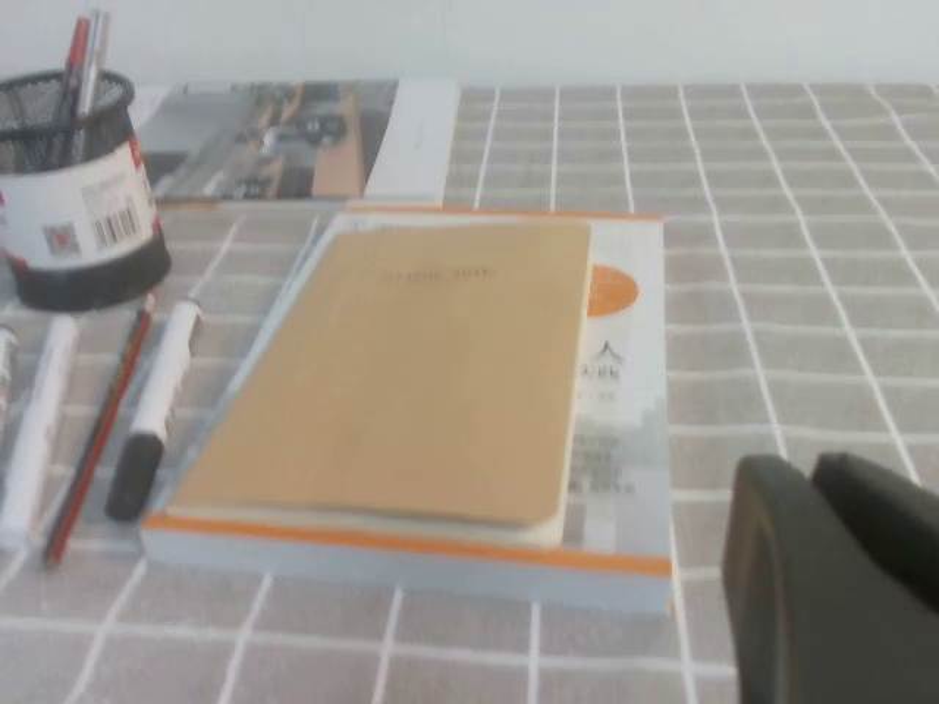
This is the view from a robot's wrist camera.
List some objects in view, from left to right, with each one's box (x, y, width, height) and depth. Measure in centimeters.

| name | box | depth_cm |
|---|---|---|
| white marker | [0, 315, 79, 229] | 35.9 |
| black mesh pen holder | [0, 72, 170, 239] | 44.4 |
| dark red pencil | [44, 293, 112, 275] | 35.8 |
| white marker | [106, 299, 95, 222] | 35.6 |
| magazine | [131, 81, 268, 120] | 64.4 |
| tan notebook | [167, 221, 423, 322] | 35.7 |

